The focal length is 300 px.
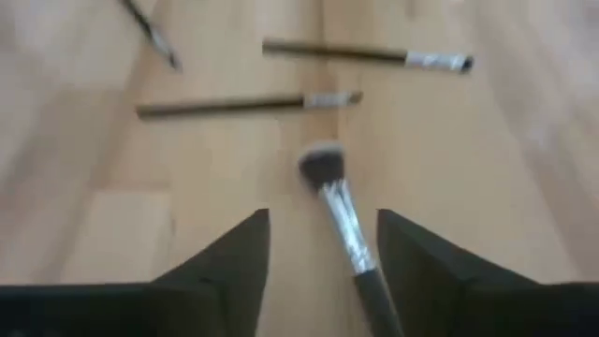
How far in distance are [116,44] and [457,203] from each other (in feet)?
0.828

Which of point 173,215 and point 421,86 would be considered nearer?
point 173,215

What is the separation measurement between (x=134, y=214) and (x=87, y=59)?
13.3 cm

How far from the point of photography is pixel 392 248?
91 millimetres

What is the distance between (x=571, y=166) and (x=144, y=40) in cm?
29.4

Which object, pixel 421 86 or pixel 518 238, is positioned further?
pixel 421 86

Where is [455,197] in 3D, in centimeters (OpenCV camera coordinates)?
(8.6, 1.5, 16.4)

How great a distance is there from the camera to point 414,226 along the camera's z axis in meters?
0.091

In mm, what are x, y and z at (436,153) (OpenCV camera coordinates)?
(83, -10, 179)

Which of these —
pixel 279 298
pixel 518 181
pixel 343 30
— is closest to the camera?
pixel 279 298

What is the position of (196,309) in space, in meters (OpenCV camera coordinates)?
(-0.014, 0.020, 0.043)

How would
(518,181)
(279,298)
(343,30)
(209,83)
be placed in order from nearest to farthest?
(279,298) → (518,181) → (209,83) → (343,30)

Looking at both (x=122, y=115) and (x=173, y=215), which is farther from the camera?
(x=122, y=115)

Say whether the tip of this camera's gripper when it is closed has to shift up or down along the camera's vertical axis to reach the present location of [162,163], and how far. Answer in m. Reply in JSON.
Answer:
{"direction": "up", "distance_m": 0.022}

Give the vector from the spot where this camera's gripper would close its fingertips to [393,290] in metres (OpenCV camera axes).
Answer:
(0.019, 0.018, -0.018)

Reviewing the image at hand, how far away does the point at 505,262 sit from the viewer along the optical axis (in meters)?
0.147

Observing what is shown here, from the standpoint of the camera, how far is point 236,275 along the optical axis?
0.202 ft

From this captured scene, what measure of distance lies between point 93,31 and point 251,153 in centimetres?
16.9

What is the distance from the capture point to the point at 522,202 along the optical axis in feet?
0.537

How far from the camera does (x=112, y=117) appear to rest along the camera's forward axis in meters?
0.187

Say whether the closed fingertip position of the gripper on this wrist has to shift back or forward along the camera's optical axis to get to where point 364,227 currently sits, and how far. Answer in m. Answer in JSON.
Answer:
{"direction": "forward", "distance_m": 0.046}

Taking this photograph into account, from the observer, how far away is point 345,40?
228 millimetres

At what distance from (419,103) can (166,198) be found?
0.166 m

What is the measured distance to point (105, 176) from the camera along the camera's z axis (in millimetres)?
167

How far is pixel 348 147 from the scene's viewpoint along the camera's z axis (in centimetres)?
18.0

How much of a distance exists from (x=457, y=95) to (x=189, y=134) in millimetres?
176

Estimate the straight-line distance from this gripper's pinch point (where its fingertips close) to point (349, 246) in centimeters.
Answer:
4.7
